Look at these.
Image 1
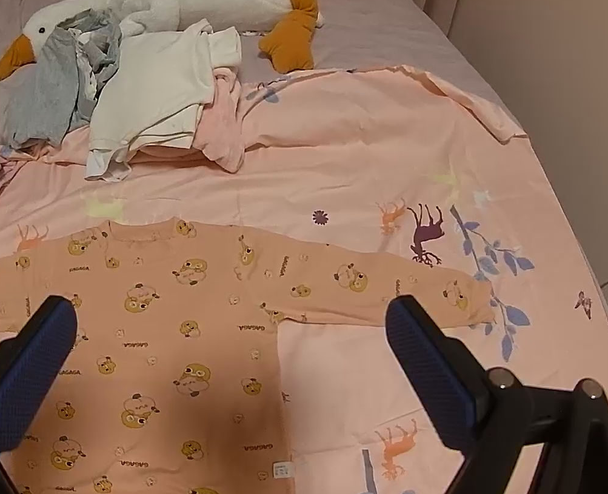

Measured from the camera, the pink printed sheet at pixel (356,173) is 25.7 in away.
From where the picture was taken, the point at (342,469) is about 15.7 in away.
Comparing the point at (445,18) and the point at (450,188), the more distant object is the point at (445,18).
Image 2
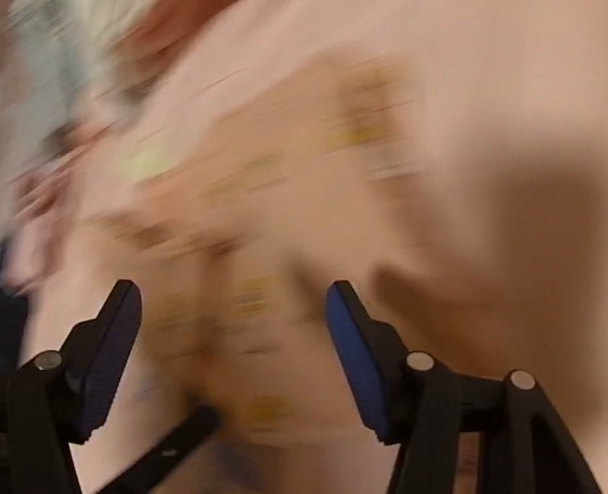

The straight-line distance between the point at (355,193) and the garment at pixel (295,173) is 1.9 in.
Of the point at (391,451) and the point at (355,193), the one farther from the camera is the point at (355,193).
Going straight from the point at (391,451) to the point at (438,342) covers 2.5 in.
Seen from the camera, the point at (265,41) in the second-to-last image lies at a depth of 27.8 in.
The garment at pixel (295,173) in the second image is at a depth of 9.3 in.
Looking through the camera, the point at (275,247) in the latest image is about 9.4 in away.
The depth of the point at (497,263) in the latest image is 6.3 in.
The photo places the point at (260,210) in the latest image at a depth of 9.9 in.
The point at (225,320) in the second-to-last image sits 18.9 in from the camera.
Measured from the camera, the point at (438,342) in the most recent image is 6.8 in away.
